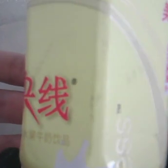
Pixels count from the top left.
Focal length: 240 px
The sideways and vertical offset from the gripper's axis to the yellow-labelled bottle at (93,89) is 0.2 cm to the left and 5.0 cm up.
